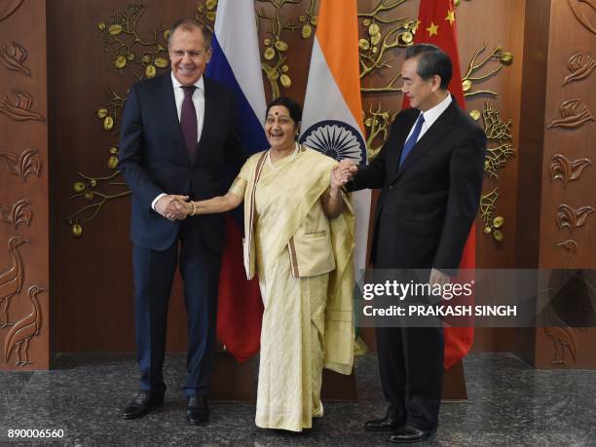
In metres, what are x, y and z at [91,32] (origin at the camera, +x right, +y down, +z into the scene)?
(-1.09, -1.00, 3.90)

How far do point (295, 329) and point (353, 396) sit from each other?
683mm

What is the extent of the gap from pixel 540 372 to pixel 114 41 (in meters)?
2.84

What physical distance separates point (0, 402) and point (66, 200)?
3.75ft

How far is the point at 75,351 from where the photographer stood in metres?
4.10

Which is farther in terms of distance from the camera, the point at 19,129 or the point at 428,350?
the point at 19,129

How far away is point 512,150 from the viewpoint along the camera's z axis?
409cm

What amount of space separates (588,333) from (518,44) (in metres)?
1.60

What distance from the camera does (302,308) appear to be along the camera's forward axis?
115 inches

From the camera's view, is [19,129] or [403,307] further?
[19,129]

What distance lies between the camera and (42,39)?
3.64 metres

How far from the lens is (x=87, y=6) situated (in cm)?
389

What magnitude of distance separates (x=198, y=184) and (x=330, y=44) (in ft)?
3.33

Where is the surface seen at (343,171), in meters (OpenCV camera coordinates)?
(0.17, -0.19, 2.76)

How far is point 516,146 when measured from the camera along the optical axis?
161 inches

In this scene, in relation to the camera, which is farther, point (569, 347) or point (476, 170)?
point (569, 347)

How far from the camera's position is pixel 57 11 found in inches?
153

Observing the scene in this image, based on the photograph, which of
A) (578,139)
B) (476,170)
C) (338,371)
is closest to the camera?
(476,170)

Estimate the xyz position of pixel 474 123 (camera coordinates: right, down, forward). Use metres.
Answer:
(0.65, -0.37, 2.71)

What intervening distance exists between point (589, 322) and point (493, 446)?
134 cm

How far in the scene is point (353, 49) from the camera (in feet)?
11.5

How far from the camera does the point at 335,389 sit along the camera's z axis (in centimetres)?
342

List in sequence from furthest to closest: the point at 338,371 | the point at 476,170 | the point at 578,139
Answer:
the point at 578,139 > the point at 338,371 > the point at 476,170
